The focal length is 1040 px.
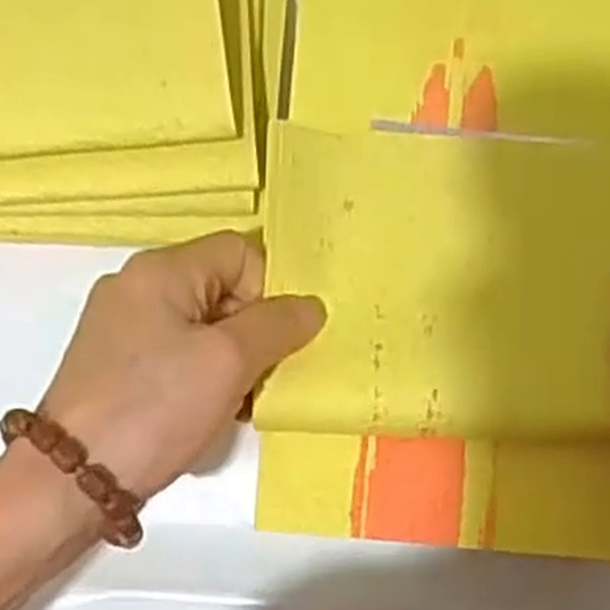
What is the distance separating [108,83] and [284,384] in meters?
0.129

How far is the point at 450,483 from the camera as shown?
1.198 ft

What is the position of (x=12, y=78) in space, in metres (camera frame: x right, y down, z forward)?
(-0.103, -0.079, 0.398)

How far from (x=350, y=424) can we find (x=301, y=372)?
0.024m

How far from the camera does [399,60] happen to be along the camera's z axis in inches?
15.55

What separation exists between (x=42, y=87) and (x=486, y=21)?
0.533 feet

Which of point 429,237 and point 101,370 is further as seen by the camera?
point 429,237

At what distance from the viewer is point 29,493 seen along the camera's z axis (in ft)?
0.961

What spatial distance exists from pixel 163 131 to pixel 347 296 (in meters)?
0.092

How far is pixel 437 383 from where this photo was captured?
354 millimetres

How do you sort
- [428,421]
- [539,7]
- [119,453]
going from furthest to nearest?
[539,7]
[428,421]
[119,453]

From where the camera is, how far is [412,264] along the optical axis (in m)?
0.372

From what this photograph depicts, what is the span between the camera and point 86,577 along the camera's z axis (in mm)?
422

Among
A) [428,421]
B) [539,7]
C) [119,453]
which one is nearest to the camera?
[119,453]

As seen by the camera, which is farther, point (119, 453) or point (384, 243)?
point (384, 243)

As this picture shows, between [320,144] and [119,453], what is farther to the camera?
[320,144]

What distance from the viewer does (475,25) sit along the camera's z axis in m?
0.396

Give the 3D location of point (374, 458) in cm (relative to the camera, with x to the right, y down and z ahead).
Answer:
(2.5, 5.5, 36.9)

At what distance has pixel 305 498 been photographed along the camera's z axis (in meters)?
0.364

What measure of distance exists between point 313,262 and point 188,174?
2.61 inches

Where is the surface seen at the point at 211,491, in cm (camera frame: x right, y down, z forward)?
(-3.9, 7.8, 43.4)

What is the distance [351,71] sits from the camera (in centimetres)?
39.3

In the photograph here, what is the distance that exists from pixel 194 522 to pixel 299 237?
129mm
